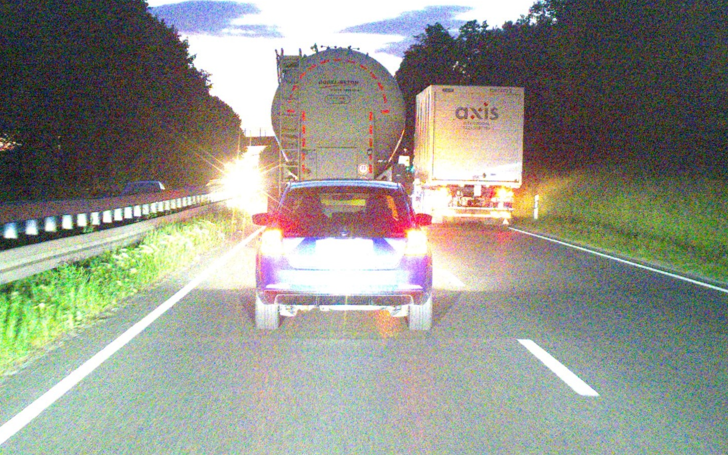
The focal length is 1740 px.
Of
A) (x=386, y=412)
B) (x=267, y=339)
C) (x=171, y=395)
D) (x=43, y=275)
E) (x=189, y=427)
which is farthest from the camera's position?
(x=43, y=275)

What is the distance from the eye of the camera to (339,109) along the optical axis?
3102 cm

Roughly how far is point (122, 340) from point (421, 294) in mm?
2688

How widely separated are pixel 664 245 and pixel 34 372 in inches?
970

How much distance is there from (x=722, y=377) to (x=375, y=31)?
18703 millimetres

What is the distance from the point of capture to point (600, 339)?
53.1ft

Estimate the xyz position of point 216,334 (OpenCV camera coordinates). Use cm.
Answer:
(-137, 99, 1620)

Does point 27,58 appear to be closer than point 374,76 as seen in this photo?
No

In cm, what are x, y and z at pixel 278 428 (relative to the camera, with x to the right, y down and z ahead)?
(-51, 118, 1034)

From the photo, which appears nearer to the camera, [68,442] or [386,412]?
[68,442]

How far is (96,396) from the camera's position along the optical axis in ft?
38.3

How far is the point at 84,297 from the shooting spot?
17.1 metres

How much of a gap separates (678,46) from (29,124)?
29188 mm

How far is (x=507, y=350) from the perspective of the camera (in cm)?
1503

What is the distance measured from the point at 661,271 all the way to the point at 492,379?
593 inches

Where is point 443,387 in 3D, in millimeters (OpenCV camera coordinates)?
(564, 1127, 12436)

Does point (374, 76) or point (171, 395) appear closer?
point (171, 395)

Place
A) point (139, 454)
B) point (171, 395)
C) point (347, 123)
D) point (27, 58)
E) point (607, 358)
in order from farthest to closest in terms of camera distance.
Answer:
point (27, 58)
point (347, 123)
point (607, 358)
point (171, 395)
point (139, 454)

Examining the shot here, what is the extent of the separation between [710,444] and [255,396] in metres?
3.29

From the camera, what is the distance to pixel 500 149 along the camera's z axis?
154 ft

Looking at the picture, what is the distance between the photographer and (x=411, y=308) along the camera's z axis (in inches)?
605

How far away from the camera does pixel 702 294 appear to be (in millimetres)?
22632

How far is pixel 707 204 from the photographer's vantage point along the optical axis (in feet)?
133
